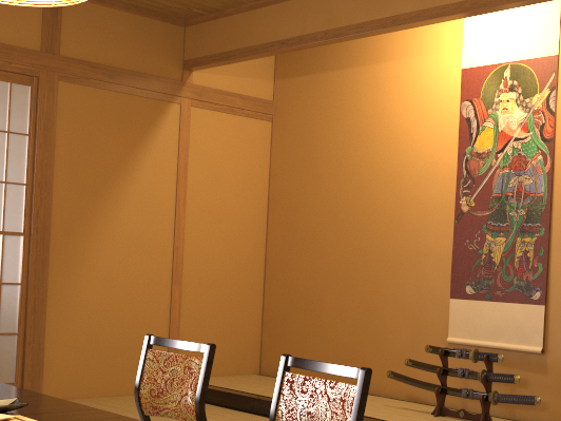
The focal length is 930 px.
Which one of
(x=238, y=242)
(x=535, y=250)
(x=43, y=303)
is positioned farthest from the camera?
(x=238, y=242)

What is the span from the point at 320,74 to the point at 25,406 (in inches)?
154

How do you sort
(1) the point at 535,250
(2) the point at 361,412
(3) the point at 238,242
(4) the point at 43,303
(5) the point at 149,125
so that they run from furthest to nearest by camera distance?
1. (3) the point at 238,242
2. (5) the point at 149,125
3. (4) the point at 43,303
4. (1) the point at 535,250
5. (2) the point at 361,412

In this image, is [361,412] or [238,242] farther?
[238,242]

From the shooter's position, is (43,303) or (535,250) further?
(43,303)

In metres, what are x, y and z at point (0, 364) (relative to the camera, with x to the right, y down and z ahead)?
(-2.66, 1.46, 8.81)

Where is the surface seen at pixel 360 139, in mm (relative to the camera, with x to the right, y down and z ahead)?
(526, -465, 6215)

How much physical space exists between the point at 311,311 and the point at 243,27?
77.1 inches

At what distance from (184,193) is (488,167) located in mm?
2050

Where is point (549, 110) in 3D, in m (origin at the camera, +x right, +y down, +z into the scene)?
(1.48, -0.55, 5.19)

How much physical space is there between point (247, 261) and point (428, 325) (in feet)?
5.14

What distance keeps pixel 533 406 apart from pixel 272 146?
274cm

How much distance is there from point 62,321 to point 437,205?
2.39 metres

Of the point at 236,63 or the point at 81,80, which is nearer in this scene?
the point at 81,80

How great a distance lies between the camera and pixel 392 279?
5.91m

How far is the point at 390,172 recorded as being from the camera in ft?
19.7

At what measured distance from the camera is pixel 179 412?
3.99 meters

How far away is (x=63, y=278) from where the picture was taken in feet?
18.7

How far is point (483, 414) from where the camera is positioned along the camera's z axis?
16.2ft

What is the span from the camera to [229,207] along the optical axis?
21.6ft

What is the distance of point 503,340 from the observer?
526 cm

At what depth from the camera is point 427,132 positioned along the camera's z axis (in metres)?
5.81

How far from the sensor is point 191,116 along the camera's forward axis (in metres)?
6.37
